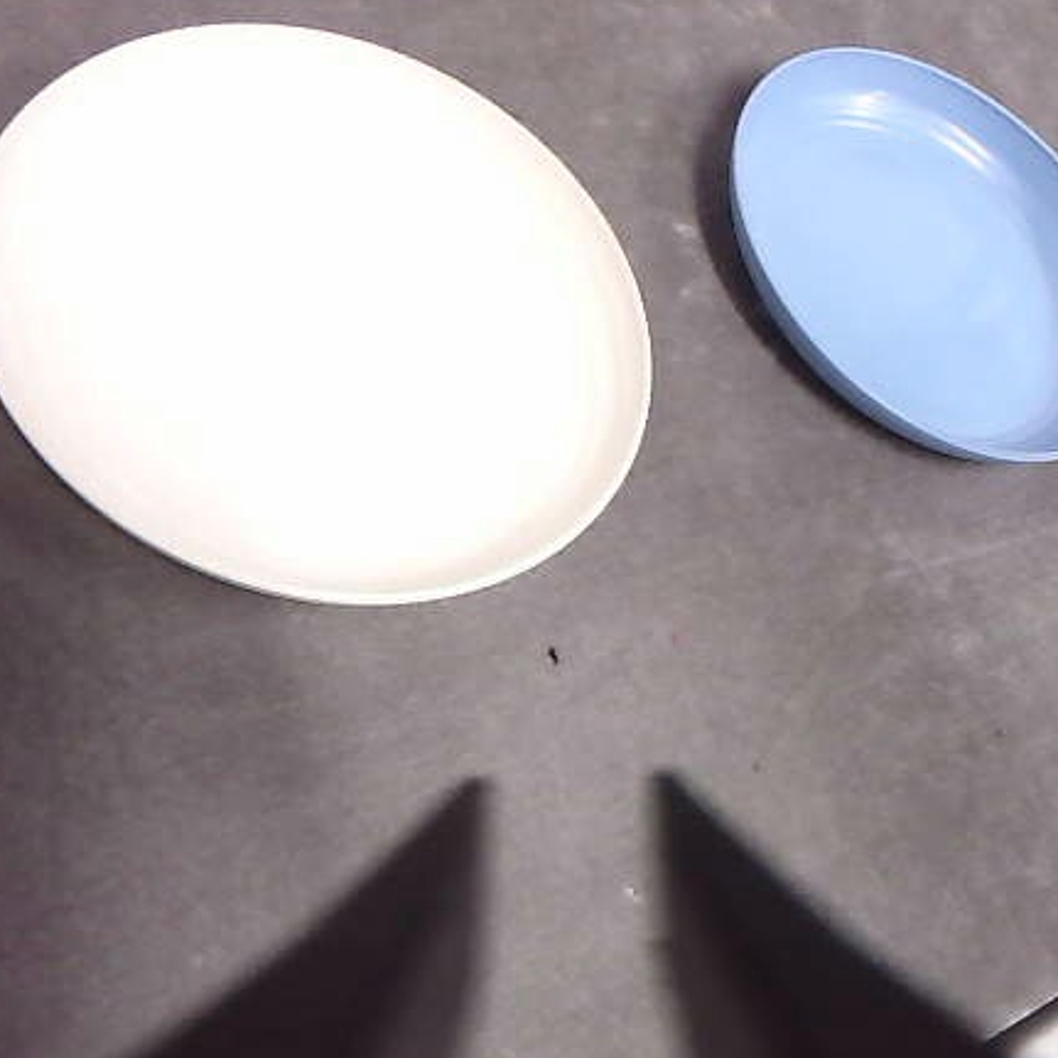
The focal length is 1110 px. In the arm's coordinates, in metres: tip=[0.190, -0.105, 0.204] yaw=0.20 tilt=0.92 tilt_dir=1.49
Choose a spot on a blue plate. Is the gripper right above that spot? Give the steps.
Blue plate: at (936, 241)
Spot straight below the gripper: (321, 1013)
Gap right in the picture ~ 0.231 m
Gap up in the picture ~ 0.318 m
Picture right, in the arm's axes = (cos(yaw), sin(yaw)) = (cos(0.20), sin(0.20)) = (0.980, 0.199)
Picture up, in the arm's axes = (-sin(yaw), cos(yaw)) = (-0.199, 0.980)
Move = gap right * picture right + gap up * picture up = 0.231 * (0.980, 0.199) + 0.318 * (-0.199, 0.980) = (0.163, 0.358) m
New position = tip + move = (0.190, -0.105) + (0.163, 0.358) = (0.353, 0.253) m
Length of the move = sqrt(0.163**2 + 0.358**2) = 0.393 m
Lined up (within 0.02 m)? 0.393 >= 0.02, so no
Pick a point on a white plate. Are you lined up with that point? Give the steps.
White plate: at (298, 303)
Spot straight below the gripper: (321, 1013)
Gap right in the picture ~ -0.032 m
Gap up in the picture ~ 0.204 m
Picture right, in the arm's axes = (cos(yaw), sin(yaw)) = (cos(0.20), sin(0.20)) = (0.980, 0.199)
Picture up, in the arm's axes = (-sin(yaw), cos(yaw)) = (-0.199, 0.980)
Move = gap right * picture right + gap up * picture up = -0.032 * (0.980, 0.199) + 0.204 * (-0.199, 0.980) = (-0.072, 0.194) m
New position = tip + move = (0.190, -0.105) + (-0.072, 0.194) = (0.118, 0.089) m
Length of the move = sqrt((-0.072)**2 + 0.194**2) = 0.207 m
Lined up (within 0.02 m)? 0.207 >= 0.02, so no
